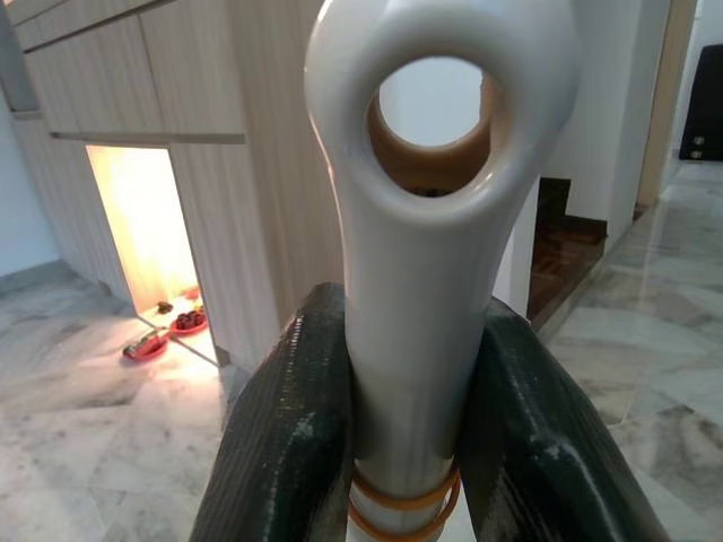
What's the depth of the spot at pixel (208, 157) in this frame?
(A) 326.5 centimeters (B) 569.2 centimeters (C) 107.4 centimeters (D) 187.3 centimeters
C
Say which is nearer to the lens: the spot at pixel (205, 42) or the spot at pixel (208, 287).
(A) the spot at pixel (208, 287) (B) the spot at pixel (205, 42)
B
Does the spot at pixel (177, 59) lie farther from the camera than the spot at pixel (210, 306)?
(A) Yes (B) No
B
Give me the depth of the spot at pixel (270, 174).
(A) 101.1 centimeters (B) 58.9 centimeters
A
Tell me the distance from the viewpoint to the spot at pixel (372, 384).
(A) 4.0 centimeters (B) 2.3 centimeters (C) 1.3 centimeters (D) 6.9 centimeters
D
